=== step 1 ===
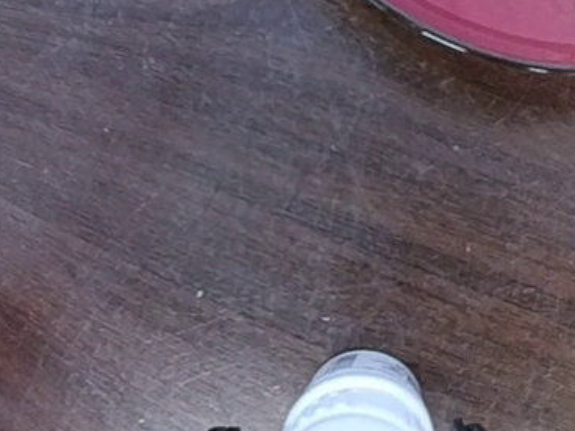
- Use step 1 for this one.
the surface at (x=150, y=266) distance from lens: 15.8 cm
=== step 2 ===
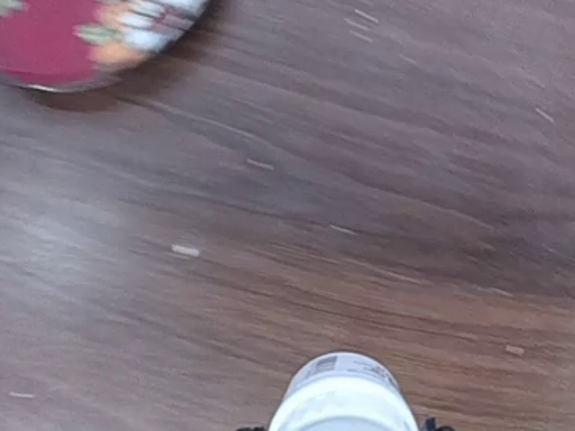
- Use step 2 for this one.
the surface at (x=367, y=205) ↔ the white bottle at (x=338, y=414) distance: 16.3 cm
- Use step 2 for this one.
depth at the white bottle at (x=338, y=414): 9.1 cm
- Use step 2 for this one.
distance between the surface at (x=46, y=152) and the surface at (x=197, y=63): 9.4 cm
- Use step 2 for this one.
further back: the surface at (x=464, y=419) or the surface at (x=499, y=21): the surface at (x=499, y=21)
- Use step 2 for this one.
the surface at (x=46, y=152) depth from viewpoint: 26.0 cm
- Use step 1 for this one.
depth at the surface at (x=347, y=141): 15.2 cm
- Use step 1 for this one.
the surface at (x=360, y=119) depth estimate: 15.2 cm
